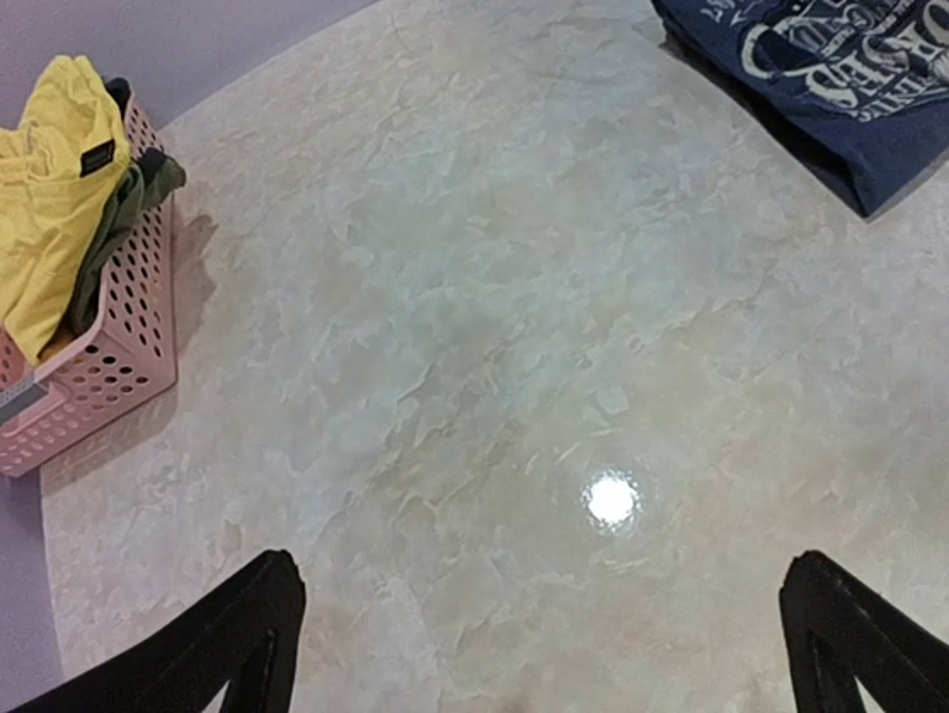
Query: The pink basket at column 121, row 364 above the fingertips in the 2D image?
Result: Yes.
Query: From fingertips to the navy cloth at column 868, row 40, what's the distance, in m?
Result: Approximately 0.41 metres.
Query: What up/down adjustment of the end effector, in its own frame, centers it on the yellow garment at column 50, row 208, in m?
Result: 0.03 metres up.
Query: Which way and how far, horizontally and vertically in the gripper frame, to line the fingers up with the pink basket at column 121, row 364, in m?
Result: 0.26 metres left, then 0.07 metres down.
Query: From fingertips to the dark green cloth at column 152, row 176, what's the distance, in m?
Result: Approximately 0.38 metres.
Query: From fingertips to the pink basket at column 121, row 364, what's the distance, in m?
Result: Approximately 0.32 metres.
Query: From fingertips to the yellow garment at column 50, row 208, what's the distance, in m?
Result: Approximately 0.33 metres.
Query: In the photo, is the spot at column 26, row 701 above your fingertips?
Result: No.
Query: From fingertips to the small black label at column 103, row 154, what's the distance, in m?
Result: Approximately 0.33 metres.
